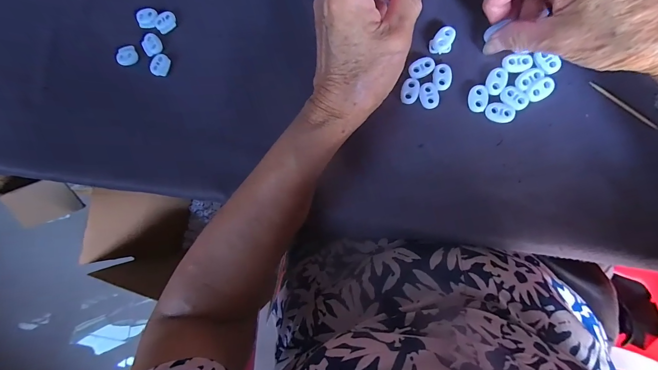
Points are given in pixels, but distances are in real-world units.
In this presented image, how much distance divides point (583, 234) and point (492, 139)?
0.342 feet

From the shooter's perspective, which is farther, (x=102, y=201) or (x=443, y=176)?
(x=102, y=201)

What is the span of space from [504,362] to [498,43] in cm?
23.1

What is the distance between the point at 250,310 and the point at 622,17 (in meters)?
0.337

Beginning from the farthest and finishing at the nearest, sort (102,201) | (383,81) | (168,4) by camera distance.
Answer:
(102,201) → (168,4) → (383,81)

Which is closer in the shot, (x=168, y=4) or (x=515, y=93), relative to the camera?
(x=515, y=93)

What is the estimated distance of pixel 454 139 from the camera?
25.5cm

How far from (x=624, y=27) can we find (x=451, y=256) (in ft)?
0.613

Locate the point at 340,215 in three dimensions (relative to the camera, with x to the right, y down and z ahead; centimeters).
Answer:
(1.3, 3.3, 31.6)

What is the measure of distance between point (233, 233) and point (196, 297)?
6.3cm

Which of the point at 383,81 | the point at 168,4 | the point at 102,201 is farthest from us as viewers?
the point at 102,201

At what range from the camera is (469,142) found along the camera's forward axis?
252mm

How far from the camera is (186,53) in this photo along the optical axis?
31.6 centimetres

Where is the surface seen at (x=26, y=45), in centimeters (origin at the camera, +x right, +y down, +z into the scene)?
(-35.1, -16.2, 34.3)

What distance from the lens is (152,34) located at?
12.08 inches

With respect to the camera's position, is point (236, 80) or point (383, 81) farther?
point (236, 80)

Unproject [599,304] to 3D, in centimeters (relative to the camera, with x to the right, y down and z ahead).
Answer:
(27.0, 12.0, 29.5)

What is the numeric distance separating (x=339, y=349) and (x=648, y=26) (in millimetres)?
270

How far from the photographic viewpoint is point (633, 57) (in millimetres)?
180

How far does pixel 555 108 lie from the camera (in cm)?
24.2

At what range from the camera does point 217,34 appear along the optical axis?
320mm

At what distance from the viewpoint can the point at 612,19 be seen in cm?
17.6

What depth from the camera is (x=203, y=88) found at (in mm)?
330
